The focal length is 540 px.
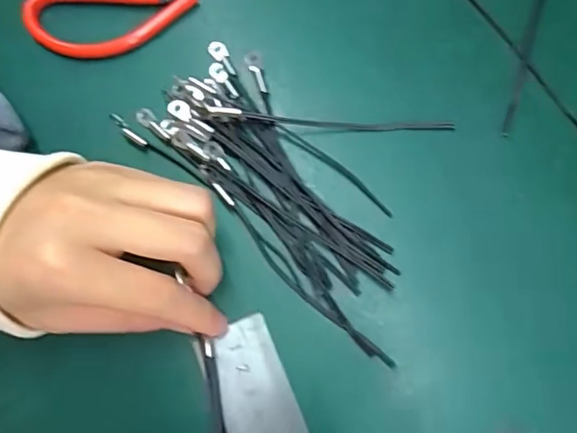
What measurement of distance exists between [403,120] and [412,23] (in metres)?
0.055

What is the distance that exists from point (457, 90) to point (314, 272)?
0.377 feet

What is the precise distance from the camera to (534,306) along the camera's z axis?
23.5cm

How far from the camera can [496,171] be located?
0.825ft

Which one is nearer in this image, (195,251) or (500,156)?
(195,251)

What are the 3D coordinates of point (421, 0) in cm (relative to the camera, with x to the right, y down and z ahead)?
(7.1, -11.4, 27.9)

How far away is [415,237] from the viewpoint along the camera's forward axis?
249 millimetres

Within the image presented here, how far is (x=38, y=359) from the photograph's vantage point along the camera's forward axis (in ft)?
0.831

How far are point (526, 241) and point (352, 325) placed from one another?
8.9cm

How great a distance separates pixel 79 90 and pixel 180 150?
0.066 metres

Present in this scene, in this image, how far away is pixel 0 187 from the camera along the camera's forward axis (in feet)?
0.769

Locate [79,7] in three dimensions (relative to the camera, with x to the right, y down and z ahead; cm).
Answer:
(-10.5, -10.7, 29.4)

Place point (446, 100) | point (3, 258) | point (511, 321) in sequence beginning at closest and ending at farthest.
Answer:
1. point (3, 258)
2. point (511, 321)
3. point (446, 100)

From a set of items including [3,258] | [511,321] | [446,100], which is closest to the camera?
[3,258]

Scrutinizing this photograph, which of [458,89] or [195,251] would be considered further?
[458,89]

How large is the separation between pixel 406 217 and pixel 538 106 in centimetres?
8.7

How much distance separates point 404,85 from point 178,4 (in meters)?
0.122

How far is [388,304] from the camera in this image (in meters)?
0.244

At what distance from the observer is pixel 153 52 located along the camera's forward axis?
0.287m

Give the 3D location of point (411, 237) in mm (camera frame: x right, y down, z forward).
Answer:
(58, 10, 249)

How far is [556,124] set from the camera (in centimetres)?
25.2

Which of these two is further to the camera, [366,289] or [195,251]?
[366,289]

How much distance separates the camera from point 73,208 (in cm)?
20.2
